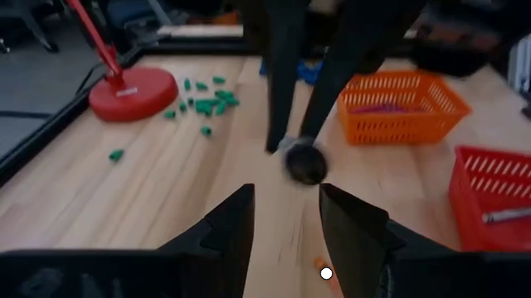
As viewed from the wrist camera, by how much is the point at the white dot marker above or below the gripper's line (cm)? 13 cm down
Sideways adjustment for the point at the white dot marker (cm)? 4 cm to the right
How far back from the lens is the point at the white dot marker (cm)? 24 cm
